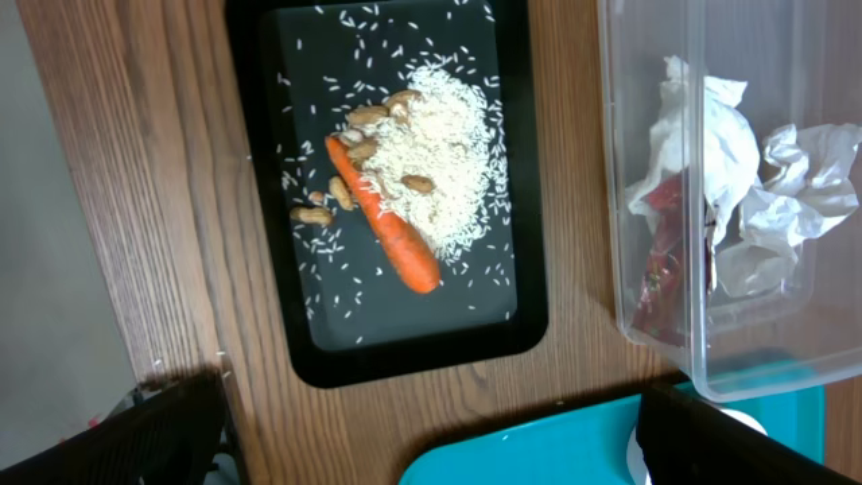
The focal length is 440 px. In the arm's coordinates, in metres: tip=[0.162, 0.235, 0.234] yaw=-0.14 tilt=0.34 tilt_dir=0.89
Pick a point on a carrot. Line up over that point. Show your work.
Carrot: pixel (411, 256)
Where the gripper would land: (374, 237)
Offset right in the picture ≈ 0.025 m
Offset up in the picture ≈ -0.011 m
Picture right, in the arm's axes = (cos(yaw), sin(yaw)) = (cos(-0.14), sin(-0.14)) = (0.990, -0.140)
Picture up, in the arm's axes = (-sin(yaw), cos(yaw)) = (0.140, 0.990)
Move = offset right × picture right + offset up × picture up = 0.025 × (0.990, -0.140) + (-0.011) × (0.140, 0.990) = (0.023, -0.014) m
Target = tip + move = (0.162, 0.235) + (0.023, -0.014) = (0.185, 0.221) m
Length of the move = √(0.023² + (-0.014)²) = 0.027 m
Lined up before the move (within 0.02 m)? 0.027 ≥ 0.02, so no
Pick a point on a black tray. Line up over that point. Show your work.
Black tray: pixel (411, 332)
Where the gripper would land: (374, 237)
Offset right in the picture ≈ 0.028 m
Offset up in the picture ≈ -0.076 m
Picture right, in the arm's axes = (cos(yaw), sin(yaw)) = (cos(-0.14), sin(-0.14)) = (0.990, -0.140)
Picture up, in the arm's axes = (-sin(yaw), cos(yaw)) = (0.140, 0.990)
Move = offset right × picture right + offset up × picture up = 0.028 × (0.990, -0.140) + (-0.076) × (0.140, 0.990) = (0.017, -0.079) m
Target = tip + move = (0.162, 0.235) + (0.017, -0.079) = (0.179, 0.156) m
Length of the move = √(0.017² + (-0.079)²) = 0.081 m
Lined up before the move (within 0.02 m)? 0.081 ≥ 0.02, so no
